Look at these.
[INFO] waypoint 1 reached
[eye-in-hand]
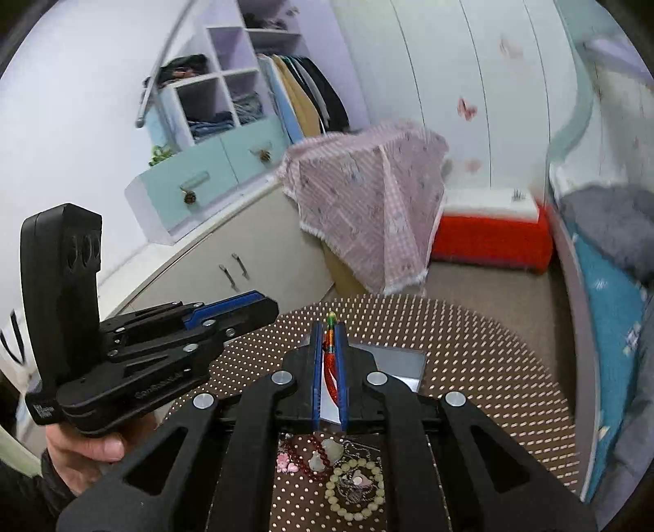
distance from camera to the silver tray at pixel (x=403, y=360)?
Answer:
9.0 in
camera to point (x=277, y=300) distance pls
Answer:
44.0 in
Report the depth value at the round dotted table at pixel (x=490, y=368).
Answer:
9.4 in
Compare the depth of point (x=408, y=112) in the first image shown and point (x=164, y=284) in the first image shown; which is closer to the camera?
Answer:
point (x=164, y=284) in the first image shown
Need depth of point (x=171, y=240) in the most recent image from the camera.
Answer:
31.0 in
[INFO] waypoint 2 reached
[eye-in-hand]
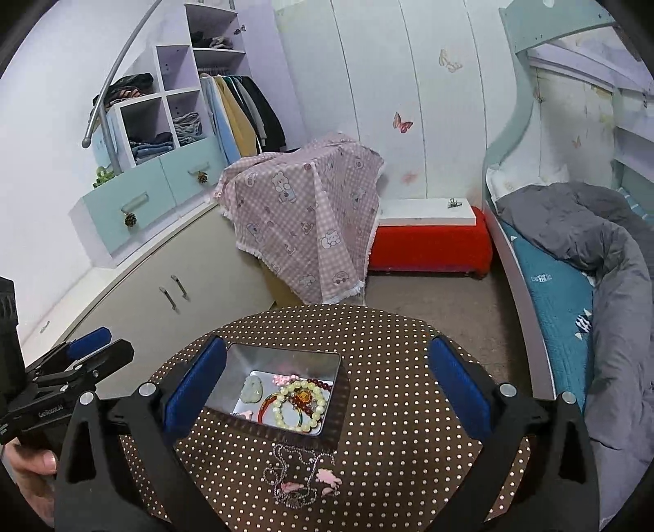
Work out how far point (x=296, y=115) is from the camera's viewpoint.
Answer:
53.2 in
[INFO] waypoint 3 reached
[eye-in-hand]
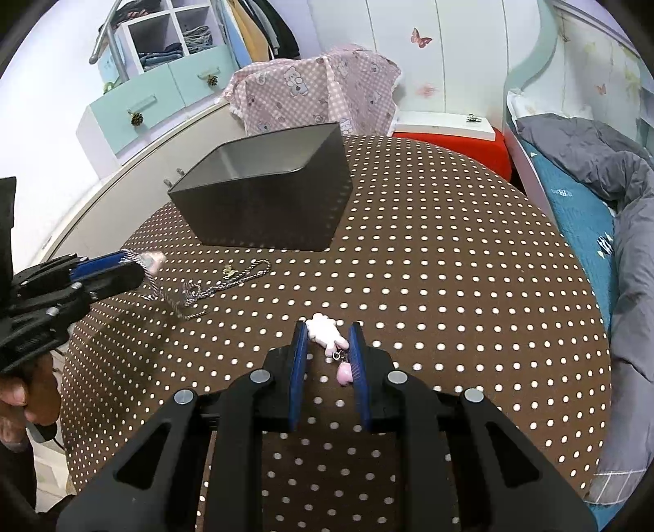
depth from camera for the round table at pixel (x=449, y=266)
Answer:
6.1 in
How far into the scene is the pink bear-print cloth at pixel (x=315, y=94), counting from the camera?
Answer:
30.9 in
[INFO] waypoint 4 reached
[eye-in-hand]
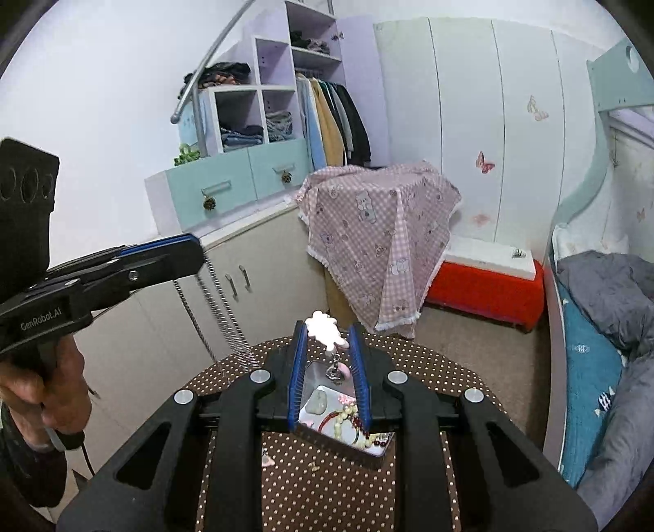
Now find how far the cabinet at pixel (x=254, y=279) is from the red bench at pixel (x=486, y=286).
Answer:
46.0 in
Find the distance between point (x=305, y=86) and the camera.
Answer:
41.8 in
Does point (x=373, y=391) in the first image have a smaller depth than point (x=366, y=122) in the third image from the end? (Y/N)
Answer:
Y
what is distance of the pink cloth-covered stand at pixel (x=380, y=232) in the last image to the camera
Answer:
39.1 in
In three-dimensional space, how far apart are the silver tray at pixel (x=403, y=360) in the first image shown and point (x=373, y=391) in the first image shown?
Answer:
6.9 in
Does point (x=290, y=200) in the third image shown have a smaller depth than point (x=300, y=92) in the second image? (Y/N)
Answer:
Y
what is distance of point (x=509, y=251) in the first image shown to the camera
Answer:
42.9 in
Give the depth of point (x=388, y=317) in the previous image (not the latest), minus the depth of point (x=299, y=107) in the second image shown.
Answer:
-47.2 in
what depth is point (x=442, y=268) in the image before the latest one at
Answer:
6.1 in
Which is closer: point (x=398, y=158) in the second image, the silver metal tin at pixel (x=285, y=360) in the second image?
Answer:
the silver metal tin at pixel (x=285, y=360) in the second image
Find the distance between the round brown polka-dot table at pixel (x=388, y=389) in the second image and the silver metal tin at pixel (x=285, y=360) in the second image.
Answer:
5.0 in
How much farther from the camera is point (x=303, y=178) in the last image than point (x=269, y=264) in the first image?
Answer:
6.5 in
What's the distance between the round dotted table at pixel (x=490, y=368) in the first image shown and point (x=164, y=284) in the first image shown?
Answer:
33.2 in
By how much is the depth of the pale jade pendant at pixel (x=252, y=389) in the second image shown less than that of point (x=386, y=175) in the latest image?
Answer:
33.6 in
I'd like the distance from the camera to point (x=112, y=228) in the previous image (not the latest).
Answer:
22.6 in
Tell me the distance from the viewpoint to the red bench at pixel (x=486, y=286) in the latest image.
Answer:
45.8 in
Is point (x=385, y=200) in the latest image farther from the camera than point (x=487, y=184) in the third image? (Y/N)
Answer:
Y
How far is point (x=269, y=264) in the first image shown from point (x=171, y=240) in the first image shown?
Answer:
16.7 in
